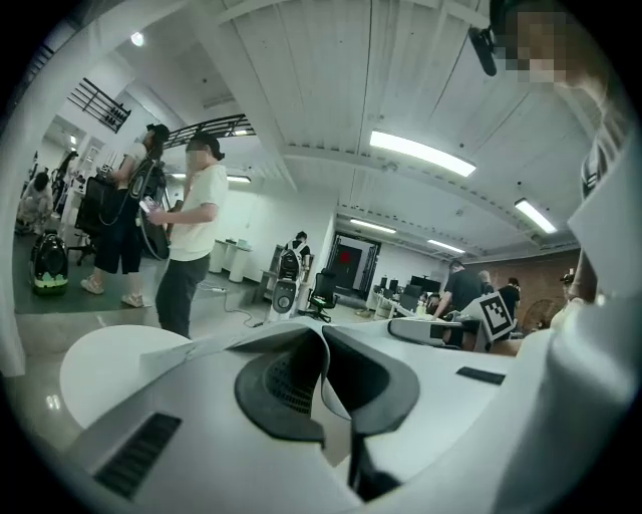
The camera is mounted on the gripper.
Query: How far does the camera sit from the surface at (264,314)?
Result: 2.48 m
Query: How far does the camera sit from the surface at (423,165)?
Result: 1.81 m
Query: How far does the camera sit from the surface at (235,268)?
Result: 2.91 m
